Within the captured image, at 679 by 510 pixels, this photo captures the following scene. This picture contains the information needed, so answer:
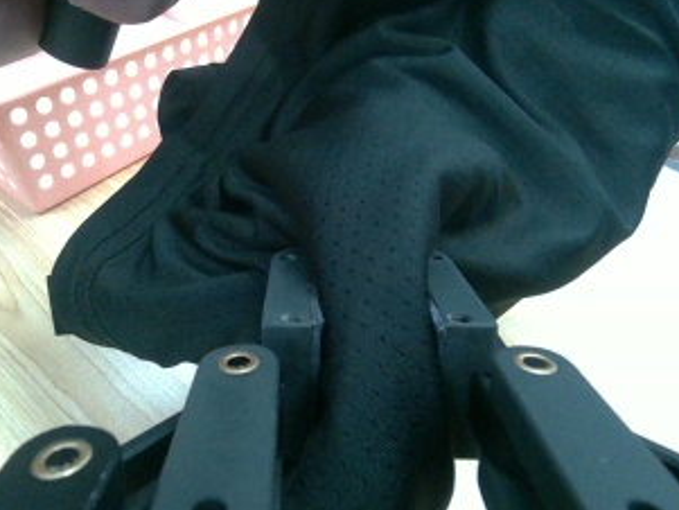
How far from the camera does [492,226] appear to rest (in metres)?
0.115

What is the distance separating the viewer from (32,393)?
0.731 ft

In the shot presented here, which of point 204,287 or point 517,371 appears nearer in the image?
point 517,371

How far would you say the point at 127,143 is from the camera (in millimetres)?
327

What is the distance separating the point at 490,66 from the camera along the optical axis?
131mm

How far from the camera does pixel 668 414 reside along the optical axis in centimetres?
24.6

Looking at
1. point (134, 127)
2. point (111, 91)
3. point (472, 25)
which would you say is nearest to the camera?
point (472, 25)

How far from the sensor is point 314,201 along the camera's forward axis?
0.092 metres

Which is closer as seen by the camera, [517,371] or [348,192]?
[517,371]

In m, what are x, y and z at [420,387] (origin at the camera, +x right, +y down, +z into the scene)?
(0.012, 0.020, 0.074)

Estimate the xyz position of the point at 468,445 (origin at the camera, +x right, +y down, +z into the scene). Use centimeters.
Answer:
(2.0, 2.9, 7.6)

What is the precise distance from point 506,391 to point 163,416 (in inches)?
7.62

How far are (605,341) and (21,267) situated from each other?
331mm

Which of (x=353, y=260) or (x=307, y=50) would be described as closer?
(x=353, y=260)

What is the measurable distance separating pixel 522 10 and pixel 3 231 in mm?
305

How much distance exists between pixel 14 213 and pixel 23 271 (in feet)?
0.179

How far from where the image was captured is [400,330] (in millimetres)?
77

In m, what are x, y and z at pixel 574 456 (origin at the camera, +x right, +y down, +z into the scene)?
(0.025, 0.021, 0.053)

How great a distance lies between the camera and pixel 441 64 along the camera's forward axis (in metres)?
0.118

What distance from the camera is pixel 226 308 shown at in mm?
104

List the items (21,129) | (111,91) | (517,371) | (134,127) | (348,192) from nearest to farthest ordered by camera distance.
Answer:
1. (517,371)
2. (348,192)
3. (21,129)
4. (111,91)
5. (134,127)

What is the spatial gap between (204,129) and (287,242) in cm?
5.6

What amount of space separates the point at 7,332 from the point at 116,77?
160 millimetres
